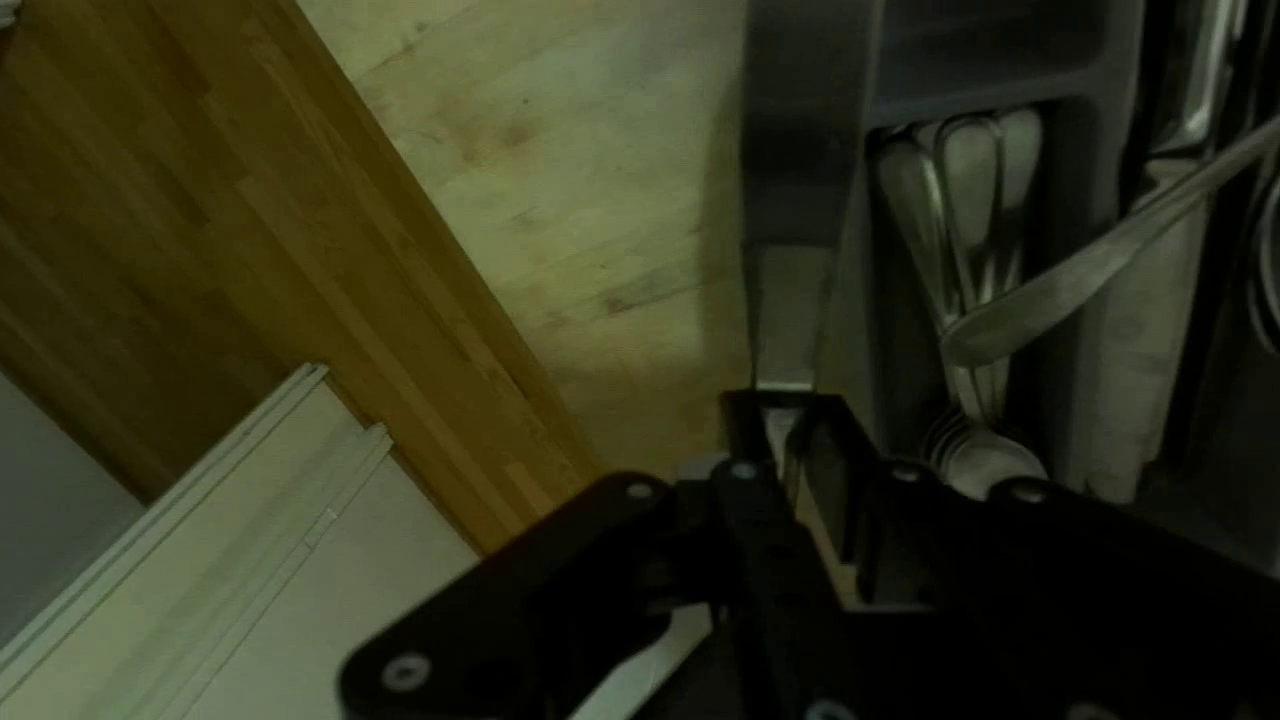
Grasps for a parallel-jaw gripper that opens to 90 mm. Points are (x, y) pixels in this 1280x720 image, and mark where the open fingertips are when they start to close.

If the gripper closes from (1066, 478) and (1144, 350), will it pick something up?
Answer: No

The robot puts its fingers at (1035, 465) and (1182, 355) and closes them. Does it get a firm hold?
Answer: No

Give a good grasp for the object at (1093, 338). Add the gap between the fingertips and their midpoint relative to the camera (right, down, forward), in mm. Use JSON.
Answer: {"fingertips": [[1010, 420], [1199, 407]], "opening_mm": 59, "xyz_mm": [154, 17, 246]}

